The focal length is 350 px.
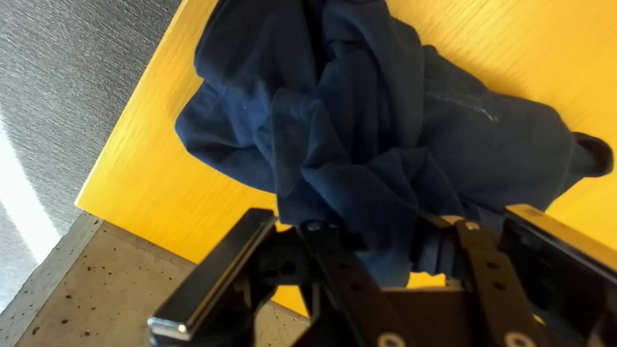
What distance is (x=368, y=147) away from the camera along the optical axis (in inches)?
7.68

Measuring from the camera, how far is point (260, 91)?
212 mm

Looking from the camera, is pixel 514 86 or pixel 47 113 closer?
pixel 514 86

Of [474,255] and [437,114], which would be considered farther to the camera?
[437,114]

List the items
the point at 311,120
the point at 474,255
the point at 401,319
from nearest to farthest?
the point at 401,319 < the point at 474,255 < the point at 311,120

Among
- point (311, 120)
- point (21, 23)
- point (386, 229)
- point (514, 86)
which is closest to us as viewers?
point (386, 229)

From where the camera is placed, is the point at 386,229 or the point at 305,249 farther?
the point at 386,229

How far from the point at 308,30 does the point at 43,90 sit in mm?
1203

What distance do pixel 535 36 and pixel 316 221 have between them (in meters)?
0.232

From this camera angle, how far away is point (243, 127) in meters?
0.232

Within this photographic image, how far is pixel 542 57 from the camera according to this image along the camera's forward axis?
262 millimetres

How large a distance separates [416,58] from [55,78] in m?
1.202

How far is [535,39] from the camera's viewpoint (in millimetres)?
255

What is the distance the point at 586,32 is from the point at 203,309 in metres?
0.310

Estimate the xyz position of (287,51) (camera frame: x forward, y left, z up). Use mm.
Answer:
(211, 12, 73)

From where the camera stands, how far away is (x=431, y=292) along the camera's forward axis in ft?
0.312

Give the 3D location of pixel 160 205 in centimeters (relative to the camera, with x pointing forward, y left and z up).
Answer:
(33.6, 14.0, -3.0)

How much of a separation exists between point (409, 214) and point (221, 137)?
0.147m

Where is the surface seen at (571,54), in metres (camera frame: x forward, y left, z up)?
(0.261, -0.195, 0.088)

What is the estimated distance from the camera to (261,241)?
0.379 ft

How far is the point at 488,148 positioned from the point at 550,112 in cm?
6.5

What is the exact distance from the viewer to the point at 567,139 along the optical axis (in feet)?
0.860

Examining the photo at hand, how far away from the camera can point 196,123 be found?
0.241m
